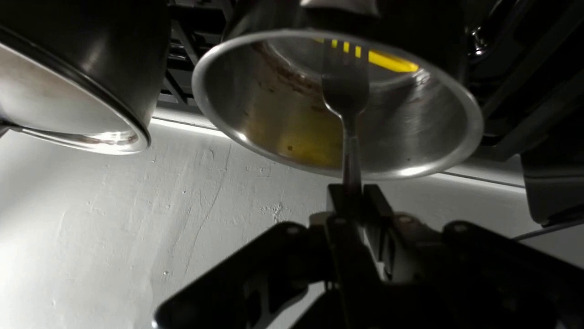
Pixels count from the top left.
Question: From where this photo was taken, how far away is the spot at (466, 154) (centimetres)? Tell me briefly.
Answer: Looks like 18.0 centimeters.

Question: i need the depth for the spot at (163, 271)
Report lengths in centimetres. Answer in a sentence.
Answer: The depth is 43.3 centimeters.

Question: What's the camera's distance to the spot at (122, 90) (centimetres)? Tell me briefly.
Answer: Approximately 17.8 centimeters.

Question: What's the camera depth reading for the spot at (343, 247) (centimetres)? Tell me briefly.
Answer: Approximately 10.2 centimeters.

Question: What's the 3D distance the spot at (343, 247) to the spot at (76, 256) (centimetres)? Answer in a sentence.
Answer: It's about 47.3 centimeters.

Question: Depth of the spot at (512, 32) from the viewer (centimetres)? Answer in a sentence.
Answer: I'd say 23.6 centimeters.

Question: Distance of the spot at (163, 271) relative to the spot at (217, 95) (centimetres)? Answer in a sentence.
Answer: I'd say 31.8 centimeters.

Question: Is the separation between the spot at (217, 95) and the camera under 47 centimeters?
Answer: Yes.

